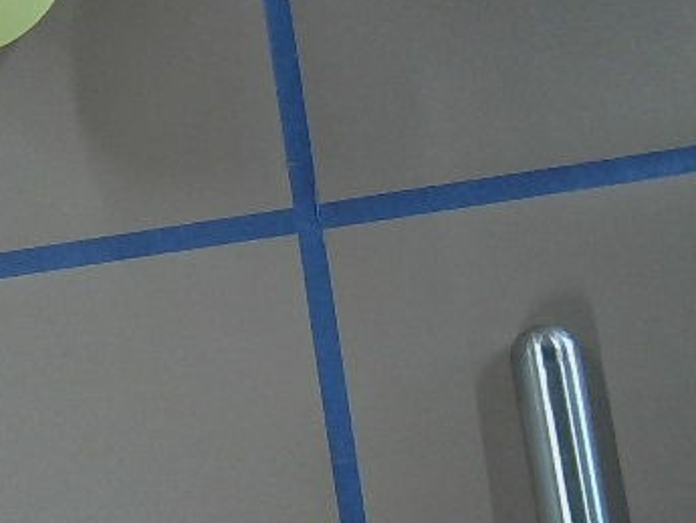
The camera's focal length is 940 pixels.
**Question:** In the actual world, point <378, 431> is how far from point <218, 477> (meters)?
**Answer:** 0.063 m

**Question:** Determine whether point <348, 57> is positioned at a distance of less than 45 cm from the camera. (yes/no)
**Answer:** yes

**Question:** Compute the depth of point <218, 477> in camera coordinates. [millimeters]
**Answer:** 349 mm

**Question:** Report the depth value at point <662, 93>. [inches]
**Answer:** 14.5 in

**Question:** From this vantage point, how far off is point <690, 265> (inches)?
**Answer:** 14.4 in

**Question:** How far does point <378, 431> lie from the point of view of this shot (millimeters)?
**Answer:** 354 mm

